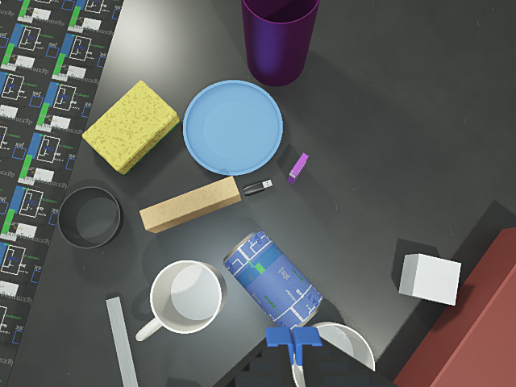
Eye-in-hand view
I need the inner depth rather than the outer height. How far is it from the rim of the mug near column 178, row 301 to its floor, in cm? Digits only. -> 9.1
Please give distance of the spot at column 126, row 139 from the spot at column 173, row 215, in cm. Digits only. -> 13.0
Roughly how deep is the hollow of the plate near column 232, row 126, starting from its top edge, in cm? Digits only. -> 1.2
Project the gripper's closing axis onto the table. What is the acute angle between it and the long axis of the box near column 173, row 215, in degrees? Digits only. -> 21
